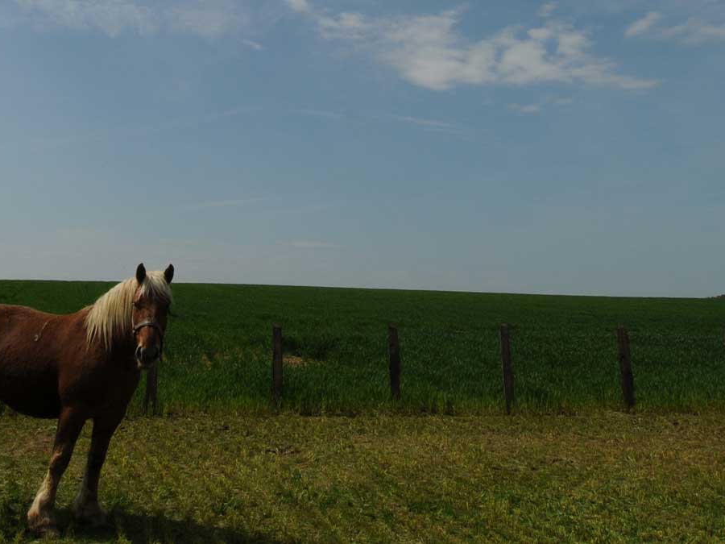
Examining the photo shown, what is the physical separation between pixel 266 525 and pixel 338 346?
51.0 feet

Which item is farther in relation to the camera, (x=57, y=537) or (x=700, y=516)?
(x=700, y=516)

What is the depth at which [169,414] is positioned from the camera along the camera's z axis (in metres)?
12.5

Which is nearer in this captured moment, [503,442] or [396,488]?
[396,488]

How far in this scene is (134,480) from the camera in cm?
770

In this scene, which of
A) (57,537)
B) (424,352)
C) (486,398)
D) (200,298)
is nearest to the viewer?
(57,537)

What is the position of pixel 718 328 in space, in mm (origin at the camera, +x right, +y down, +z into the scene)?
(20853, 3315, 40718)

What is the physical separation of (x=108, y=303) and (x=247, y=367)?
1100 centimetres

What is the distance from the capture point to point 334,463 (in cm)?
909

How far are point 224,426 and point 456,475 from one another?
4.55 m

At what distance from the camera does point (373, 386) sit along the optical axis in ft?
47.7

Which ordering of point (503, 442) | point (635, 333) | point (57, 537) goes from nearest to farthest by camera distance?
point (57, 537) < point (503, 442) < point (635, 333)

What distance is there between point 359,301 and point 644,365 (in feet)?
114

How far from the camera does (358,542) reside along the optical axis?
6.12m

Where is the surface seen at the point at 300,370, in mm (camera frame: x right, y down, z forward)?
(-1492, 2343, 16106)

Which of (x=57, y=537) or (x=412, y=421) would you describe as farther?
(x=412, y=421)

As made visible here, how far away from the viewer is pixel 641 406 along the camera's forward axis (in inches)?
595

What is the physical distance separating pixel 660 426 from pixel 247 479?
873 centimetres

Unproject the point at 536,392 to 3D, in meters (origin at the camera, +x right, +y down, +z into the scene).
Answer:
(3.82, 2.65, 15.14)

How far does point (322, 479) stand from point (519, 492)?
232cm

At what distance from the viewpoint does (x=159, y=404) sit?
12.6 metres

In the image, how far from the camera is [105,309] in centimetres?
590

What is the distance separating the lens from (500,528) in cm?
666
